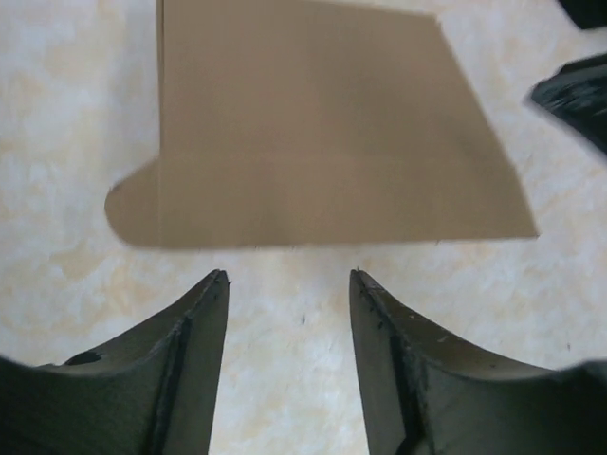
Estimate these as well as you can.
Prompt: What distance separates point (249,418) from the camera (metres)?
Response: around 0.353 metres

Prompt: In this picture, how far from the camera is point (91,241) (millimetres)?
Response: around 333 millimetres

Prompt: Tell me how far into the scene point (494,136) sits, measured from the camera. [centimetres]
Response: around 32.7 centimetres

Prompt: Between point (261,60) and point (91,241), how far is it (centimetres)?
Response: around 20.1 centimetres

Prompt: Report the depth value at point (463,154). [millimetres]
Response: around 307 millimetres

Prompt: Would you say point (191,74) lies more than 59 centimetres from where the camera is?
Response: no

